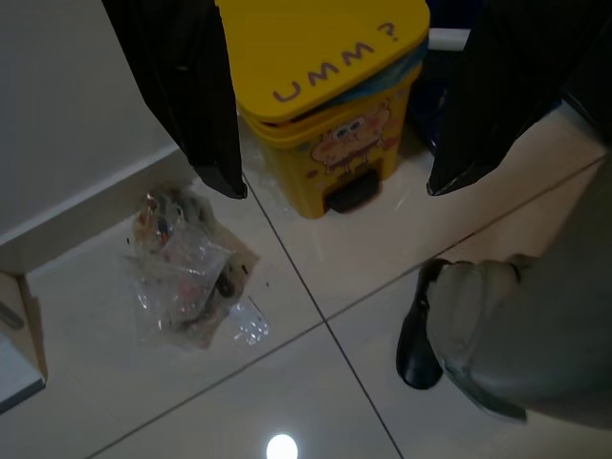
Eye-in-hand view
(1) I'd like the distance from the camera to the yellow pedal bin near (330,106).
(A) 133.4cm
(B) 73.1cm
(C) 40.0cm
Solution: (C)
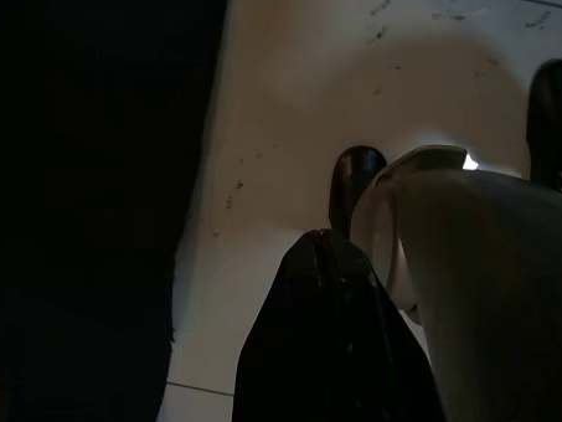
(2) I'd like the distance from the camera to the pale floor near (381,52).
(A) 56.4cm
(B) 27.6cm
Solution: (A)
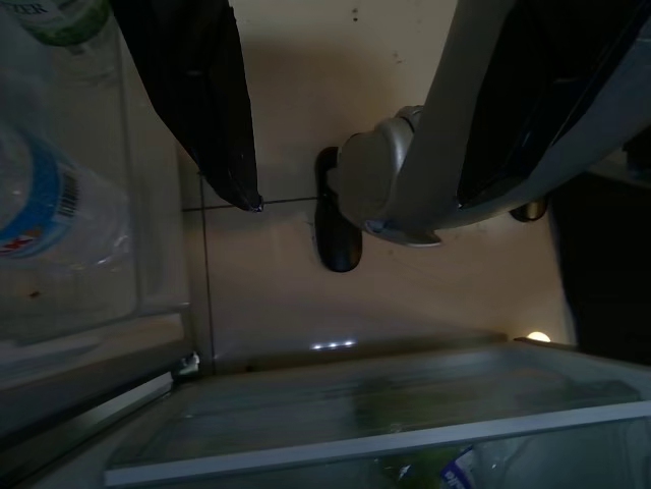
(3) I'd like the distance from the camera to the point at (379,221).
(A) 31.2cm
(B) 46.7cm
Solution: (A)
